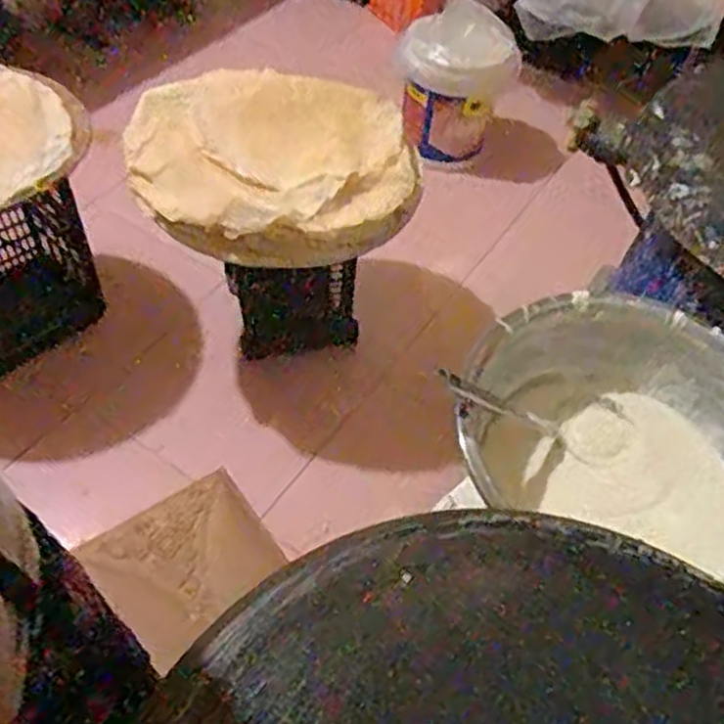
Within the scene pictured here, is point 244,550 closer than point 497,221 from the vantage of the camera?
Yes

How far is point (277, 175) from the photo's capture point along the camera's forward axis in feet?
4.30

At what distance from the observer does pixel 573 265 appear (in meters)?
2.17

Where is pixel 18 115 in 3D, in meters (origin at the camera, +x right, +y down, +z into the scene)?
(-0.697, -0.499, 1.463)

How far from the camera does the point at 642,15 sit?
2.19 meters

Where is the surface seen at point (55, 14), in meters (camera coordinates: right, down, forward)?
(-0.994, -1.128, 2.341)

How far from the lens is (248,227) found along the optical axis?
122.1cm

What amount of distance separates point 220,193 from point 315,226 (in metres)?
0.18

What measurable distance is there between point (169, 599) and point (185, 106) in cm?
95.0

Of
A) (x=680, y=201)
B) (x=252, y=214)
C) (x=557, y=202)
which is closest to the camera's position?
(x=680, y=201)

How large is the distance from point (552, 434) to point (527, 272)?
1.41 m

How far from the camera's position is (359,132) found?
135.0 cm

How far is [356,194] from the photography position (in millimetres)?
1274

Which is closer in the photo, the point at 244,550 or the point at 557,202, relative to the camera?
the point at 244,550

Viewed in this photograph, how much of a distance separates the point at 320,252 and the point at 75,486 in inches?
28.80

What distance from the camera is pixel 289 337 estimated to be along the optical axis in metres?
1.78

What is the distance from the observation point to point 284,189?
128.0cm

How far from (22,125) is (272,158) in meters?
0.55

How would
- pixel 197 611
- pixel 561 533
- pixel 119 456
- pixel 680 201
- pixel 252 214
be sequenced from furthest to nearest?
pixel 119 456 > pixel 197 611 > pixel 252 214 > pixel 680 201 > pixel 561 533

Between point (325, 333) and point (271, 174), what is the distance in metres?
0.54

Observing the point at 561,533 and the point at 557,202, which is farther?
the point at 557,202

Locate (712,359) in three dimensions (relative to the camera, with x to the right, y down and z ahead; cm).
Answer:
(44.7, -0.3, 92.1)

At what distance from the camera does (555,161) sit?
214.5cm
